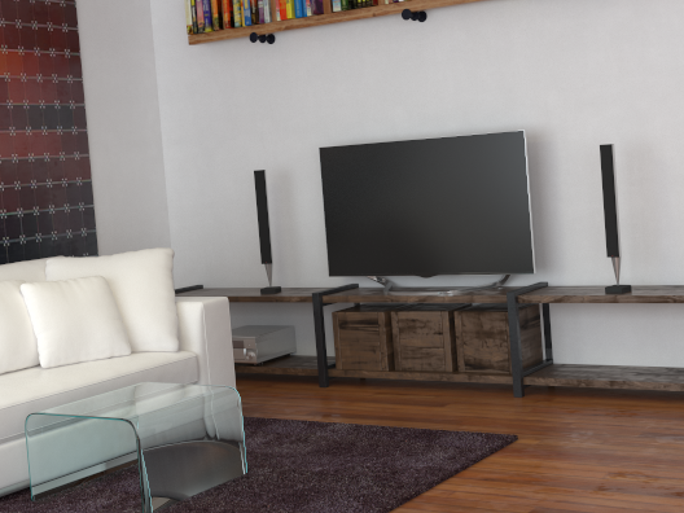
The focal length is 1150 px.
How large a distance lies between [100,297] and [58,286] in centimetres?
18

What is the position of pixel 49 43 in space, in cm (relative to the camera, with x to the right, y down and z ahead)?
(-160, -117, 639)

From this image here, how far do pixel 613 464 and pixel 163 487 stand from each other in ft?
5.32

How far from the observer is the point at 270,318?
6.77 m

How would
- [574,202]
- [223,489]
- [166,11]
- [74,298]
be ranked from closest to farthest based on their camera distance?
[223,489]
[74,298]
[574,202]
[166,11]

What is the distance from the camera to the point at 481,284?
5.94m

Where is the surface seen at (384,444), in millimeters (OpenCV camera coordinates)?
(174, 767, 4712)

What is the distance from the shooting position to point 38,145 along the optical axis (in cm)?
632

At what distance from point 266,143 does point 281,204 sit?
0.36 meters

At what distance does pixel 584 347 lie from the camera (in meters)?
5.65

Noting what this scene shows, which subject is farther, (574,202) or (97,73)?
(97,73)

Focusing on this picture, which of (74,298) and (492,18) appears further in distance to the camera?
(492,18)

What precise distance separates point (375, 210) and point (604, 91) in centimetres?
136

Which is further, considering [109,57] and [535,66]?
[109,57]

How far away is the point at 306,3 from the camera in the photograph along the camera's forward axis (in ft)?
20.3

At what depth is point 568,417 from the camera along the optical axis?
16.3ft

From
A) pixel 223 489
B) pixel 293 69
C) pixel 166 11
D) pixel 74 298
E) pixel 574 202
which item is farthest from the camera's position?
pixel 166 11

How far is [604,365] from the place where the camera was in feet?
18.3

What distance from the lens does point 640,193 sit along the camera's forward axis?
212 inches

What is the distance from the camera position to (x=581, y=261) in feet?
18.4

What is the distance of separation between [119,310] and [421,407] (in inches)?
57.6

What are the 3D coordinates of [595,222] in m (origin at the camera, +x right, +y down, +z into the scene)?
(1.24, -0.17, 5.54)

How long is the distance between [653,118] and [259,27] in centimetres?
229
